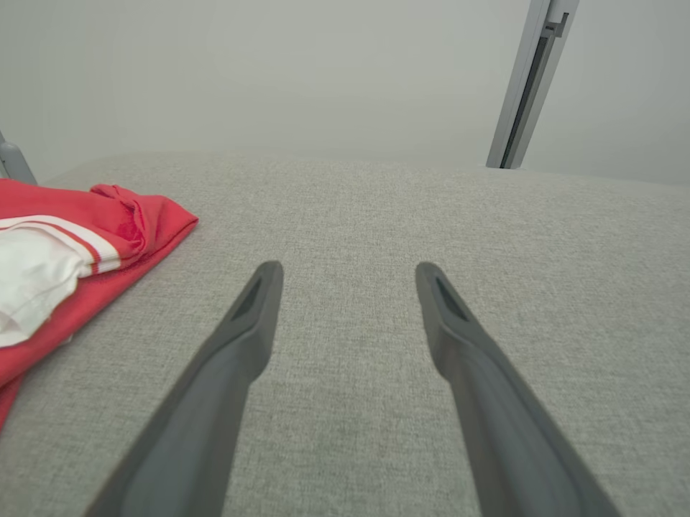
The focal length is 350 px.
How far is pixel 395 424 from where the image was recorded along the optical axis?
0.15m

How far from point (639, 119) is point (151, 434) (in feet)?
2.69

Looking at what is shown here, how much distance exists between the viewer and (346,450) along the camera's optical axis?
0.14 m

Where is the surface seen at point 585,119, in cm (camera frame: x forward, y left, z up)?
(60.0, -43.4, 25.2)

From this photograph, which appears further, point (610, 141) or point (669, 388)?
point (610, 141)

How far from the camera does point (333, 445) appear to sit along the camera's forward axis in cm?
14.6

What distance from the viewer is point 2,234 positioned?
20.6cm

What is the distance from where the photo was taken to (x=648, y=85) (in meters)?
0.55

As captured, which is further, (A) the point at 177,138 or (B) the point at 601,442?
(A) the point at 177,138

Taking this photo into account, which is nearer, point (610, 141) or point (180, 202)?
point (180, 202)

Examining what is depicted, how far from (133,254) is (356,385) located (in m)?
0.15

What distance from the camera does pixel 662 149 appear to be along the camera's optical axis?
2.008 feet

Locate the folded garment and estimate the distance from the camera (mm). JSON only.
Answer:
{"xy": [10, 273], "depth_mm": 174}

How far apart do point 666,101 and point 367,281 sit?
0.71 metres

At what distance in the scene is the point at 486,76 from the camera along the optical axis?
1.882ft

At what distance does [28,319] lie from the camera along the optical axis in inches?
6.38

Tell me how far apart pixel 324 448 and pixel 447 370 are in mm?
90

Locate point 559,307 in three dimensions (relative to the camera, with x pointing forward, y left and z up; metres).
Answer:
(0.198, -0.124, -0.029)
